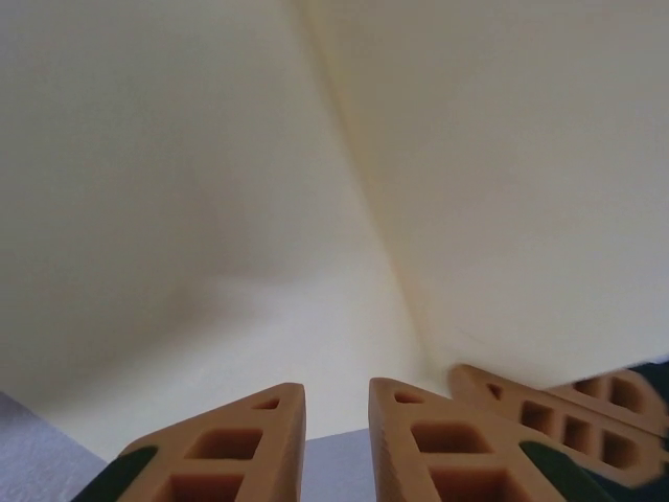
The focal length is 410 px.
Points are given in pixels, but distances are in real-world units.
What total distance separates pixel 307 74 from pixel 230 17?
24mm

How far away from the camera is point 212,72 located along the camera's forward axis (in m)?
0.087

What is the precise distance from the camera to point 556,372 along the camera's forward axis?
13.4 cm

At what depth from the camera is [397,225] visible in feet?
0.449

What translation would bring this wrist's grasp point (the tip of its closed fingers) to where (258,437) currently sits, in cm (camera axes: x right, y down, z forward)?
(-1.3, -0.2, -2.4)

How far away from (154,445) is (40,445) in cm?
4.4

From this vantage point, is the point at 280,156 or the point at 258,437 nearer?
the point at 258,437

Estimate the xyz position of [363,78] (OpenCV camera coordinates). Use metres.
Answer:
(0.009, -0.046, 0.111)

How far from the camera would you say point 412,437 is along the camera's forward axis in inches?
2.59

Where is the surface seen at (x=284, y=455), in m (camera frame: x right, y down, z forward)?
(-0.007, 0.033, 0.065)

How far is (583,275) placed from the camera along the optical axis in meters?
0.109

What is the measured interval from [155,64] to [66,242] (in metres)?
0.039

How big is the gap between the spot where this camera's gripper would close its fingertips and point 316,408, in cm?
6.0

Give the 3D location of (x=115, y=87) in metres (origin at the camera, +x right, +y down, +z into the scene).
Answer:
(-0.041, -0.031, 0.076)

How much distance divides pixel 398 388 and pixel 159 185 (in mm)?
66

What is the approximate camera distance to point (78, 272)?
8.2 centimetres

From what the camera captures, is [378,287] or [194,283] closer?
[194,283]

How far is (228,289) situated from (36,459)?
0.055 metres

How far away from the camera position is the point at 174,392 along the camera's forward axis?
0.106 m

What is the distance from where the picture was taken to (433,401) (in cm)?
7.8

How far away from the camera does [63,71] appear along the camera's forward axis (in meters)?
0.071

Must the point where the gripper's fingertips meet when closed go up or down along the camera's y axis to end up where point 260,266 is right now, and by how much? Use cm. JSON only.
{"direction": "up", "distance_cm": 2.9}

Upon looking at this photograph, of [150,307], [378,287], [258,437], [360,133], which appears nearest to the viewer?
[258,437]

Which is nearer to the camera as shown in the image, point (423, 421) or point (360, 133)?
point (423, 421)

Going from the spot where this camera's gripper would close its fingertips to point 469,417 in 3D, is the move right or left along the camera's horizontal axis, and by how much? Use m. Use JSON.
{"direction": "right", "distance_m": 0.024}

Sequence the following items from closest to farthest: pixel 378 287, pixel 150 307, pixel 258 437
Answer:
pixel 258 437
pixel 150 307
pixel 378 287

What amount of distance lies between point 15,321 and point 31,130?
1.44 inches
